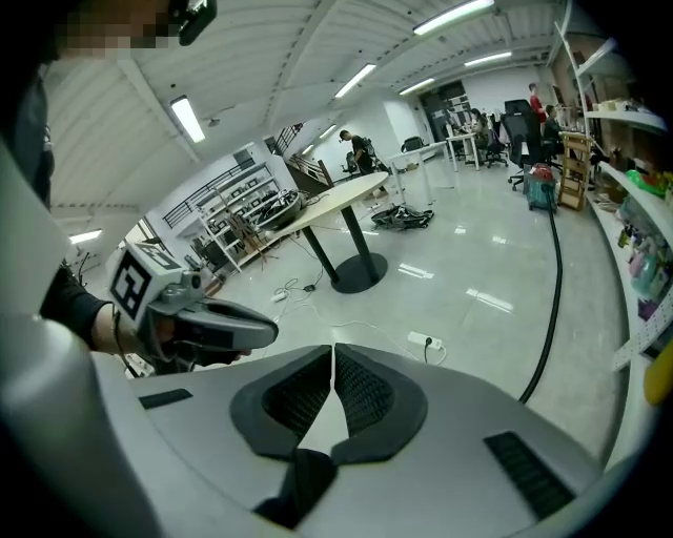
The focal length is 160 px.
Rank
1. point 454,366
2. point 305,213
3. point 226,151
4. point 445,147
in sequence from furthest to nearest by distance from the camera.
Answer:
1. point 226,151
2. point 445,147
3. point 305,213
4. point 454,366

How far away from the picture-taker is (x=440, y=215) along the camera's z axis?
165.8 centimetres

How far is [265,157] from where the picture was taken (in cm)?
352.4

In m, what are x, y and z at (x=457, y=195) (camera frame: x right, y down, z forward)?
(1.798, -1.031, 1.854)

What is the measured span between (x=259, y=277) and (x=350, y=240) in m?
1.693

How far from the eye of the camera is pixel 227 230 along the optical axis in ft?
10.960

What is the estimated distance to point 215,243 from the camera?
3.282 metres

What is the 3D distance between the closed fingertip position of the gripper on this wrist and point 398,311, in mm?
1025

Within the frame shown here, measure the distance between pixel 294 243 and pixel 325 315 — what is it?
2246mm

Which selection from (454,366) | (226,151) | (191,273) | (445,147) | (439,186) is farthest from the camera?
(226,151)

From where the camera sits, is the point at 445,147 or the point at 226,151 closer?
the point at 445,147

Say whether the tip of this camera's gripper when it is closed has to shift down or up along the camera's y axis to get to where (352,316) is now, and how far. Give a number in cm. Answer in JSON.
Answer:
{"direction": "down", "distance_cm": 31.6}

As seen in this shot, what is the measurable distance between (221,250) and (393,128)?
19.869ft

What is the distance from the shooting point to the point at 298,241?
3.208m

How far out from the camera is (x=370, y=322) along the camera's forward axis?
1.034 m

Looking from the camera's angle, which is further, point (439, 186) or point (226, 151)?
point (226, 151)

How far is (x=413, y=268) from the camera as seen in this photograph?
123.3cm

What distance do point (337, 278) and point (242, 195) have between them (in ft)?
10.340

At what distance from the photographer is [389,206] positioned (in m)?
2.545

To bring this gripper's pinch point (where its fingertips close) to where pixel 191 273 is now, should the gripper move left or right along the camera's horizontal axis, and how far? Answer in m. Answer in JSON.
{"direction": "left", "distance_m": 0.168}

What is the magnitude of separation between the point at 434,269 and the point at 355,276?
2.251ft

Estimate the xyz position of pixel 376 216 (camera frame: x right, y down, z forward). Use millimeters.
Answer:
(609, -708, 2155)

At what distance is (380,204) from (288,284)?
7.216ft

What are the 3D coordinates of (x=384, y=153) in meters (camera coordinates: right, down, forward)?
(1.694, -3.799, 4.561)

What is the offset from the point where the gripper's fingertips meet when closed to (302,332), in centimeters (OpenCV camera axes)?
(-24.8, 48.0, 112.0)

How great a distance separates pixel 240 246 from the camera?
385.8cm

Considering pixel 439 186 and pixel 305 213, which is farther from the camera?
pixel 439 186
